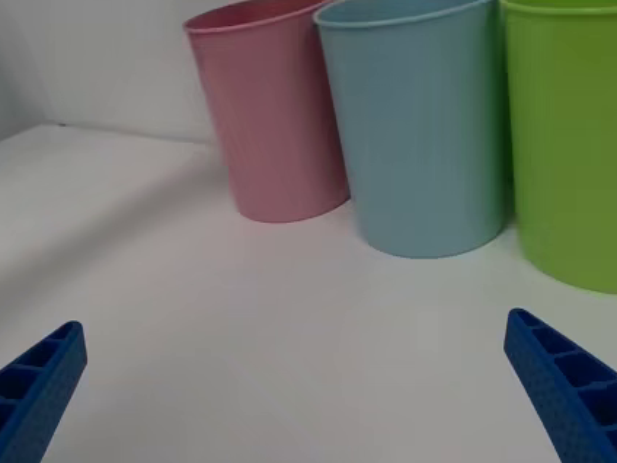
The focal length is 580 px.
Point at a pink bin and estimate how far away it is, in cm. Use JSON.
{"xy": [265, 80], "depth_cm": 51.5}
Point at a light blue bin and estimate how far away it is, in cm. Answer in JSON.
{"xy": [418, 96], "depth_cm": 42.2}
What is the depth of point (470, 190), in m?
0.464
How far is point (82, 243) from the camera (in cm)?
63.3
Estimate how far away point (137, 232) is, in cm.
63.8
